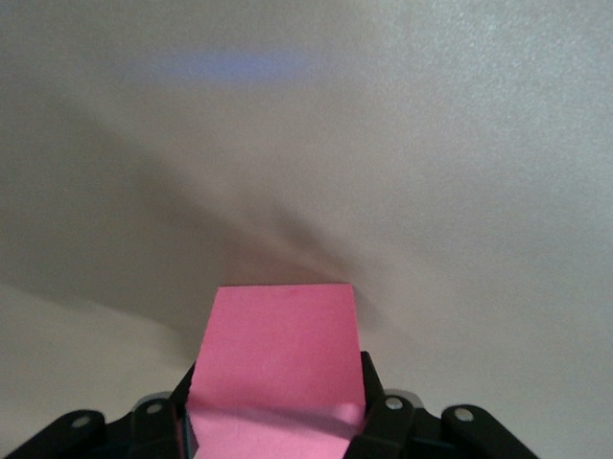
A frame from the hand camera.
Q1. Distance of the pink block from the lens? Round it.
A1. Its depth is about 12 cm.

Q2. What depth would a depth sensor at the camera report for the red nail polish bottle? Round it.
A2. This photo doesn't show any red nail polish bottle.

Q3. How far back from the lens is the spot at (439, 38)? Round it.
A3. I'd say 11 cm.

